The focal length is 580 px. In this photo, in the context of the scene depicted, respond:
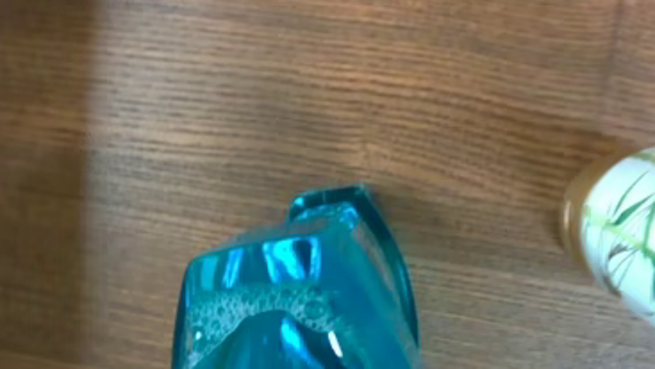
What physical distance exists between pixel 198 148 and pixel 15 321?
100 millimetres

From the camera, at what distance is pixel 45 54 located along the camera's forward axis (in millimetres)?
212

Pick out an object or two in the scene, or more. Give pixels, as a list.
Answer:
- blue mouthwash bottle [297,336]

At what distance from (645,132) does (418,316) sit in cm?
9.9

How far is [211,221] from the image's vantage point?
21.1 cm

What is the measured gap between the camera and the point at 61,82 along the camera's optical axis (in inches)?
8.37

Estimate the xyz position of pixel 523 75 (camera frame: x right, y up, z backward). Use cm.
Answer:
(6.7, 3.7, -19.7)

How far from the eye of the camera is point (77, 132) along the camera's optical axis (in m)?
0.213

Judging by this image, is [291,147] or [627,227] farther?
[291,147]

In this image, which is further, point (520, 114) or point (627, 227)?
point (520, 114)

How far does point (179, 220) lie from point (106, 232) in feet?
0.094

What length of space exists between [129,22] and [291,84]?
63 millimetres

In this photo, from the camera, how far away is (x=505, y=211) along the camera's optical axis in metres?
0.201

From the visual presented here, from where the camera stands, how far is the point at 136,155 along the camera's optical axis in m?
0.212

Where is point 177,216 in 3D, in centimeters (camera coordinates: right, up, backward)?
(-5.5, -1.2, -21.2)

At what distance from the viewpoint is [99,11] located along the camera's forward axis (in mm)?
210

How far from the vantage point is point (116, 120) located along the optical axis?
0.212m
